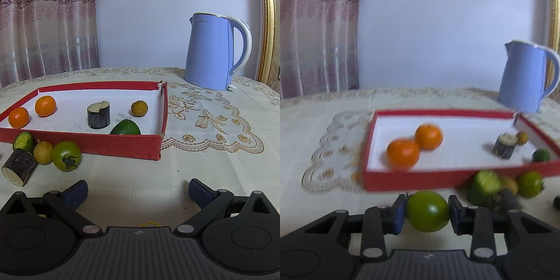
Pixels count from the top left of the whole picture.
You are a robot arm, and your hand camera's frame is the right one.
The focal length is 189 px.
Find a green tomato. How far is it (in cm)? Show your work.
Pixel: (427, 211)
Edges: (427, 190), (427, 232)
Apparent size = 232 - 190 = 42 px
Actual size ≈ 3.0 cm
Distance = focal length × actual size / apparent size = 189 × 3.0 / 42 = 13.5 cm
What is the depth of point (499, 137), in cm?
29.1
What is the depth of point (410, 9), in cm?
92.2
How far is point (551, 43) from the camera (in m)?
0.747
